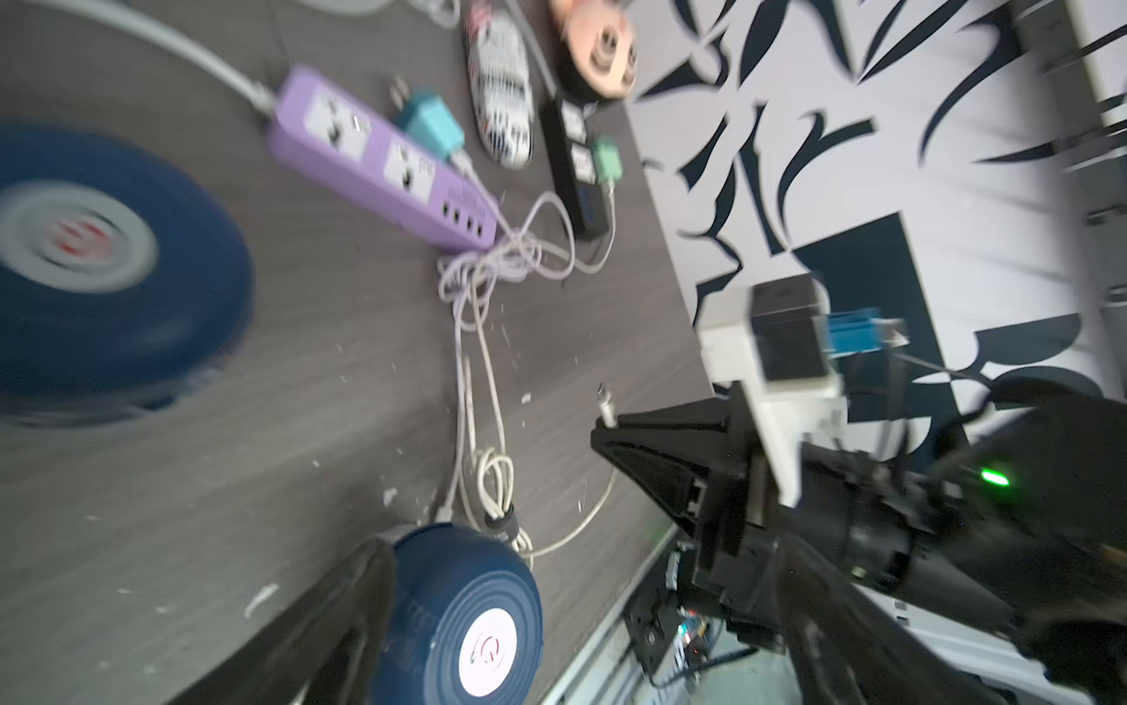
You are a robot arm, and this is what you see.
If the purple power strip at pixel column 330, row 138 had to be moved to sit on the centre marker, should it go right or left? right
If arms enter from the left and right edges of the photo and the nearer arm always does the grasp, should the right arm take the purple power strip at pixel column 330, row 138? no
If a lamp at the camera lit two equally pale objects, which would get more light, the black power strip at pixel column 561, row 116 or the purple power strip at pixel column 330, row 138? the purple power strip
